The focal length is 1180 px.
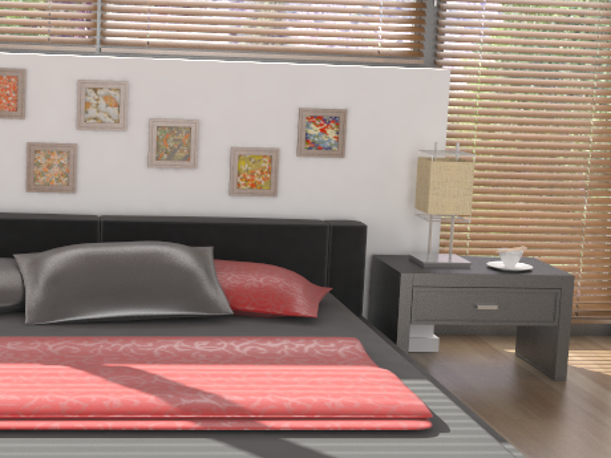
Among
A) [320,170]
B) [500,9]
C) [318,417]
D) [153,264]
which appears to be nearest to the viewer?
[318,417]

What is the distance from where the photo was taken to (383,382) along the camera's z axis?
327 cm

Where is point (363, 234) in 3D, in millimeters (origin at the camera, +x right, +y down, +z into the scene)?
(229, 20, 4799)

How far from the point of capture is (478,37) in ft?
17.3

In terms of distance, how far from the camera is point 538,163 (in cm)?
540

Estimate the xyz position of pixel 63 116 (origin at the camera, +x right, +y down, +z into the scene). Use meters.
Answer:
(-0.97, -0.45, 4.65)

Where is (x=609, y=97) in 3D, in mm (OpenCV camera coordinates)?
(1356, -594, 5451)

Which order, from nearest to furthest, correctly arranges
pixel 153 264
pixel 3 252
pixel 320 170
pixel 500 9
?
1. pixel 153 264
2. pixel 3 252
3. pixel 320 170
4. pixel 500 9

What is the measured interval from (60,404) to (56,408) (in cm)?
2

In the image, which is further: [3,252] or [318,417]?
[3,252]

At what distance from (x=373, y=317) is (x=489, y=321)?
0.49m

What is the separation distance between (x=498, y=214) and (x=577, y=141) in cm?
48

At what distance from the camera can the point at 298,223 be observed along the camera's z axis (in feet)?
15.6

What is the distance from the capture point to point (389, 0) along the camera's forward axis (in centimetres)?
521

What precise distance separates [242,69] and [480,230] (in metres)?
1.37

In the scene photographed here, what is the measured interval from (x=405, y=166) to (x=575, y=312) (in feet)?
3.96

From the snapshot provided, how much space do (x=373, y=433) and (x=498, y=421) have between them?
52.2 inches

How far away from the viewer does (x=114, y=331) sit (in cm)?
386

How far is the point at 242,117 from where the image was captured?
481 cm

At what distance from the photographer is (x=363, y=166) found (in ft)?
16.2

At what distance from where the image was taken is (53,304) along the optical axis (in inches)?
154

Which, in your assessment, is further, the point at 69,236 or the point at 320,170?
the point at 320,170

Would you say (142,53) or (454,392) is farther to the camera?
(142,53)
